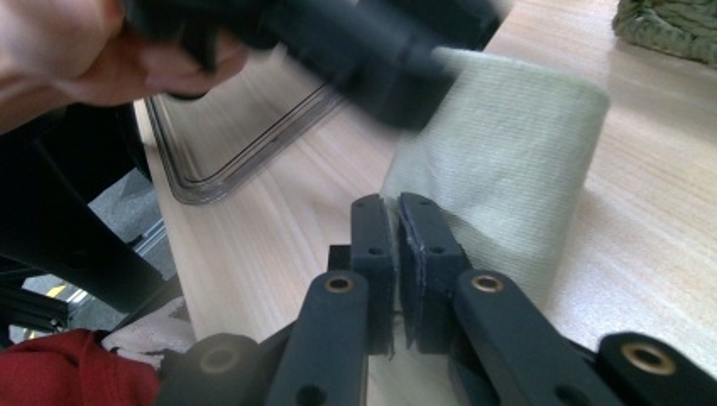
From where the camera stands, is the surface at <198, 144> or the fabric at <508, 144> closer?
the fabric at <508, 144>
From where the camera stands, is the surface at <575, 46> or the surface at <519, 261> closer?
the surface at <519, 261>
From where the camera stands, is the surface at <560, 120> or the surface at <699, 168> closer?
the surface at <560, 120>
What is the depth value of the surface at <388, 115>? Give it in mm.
~85 millimetres
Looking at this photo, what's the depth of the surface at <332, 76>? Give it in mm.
~84 millimetres
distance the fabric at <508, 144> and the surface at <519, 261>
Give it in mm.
~27 millimetres
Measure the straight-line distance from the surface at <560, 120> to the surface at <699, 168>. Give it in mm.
~65 millimetres
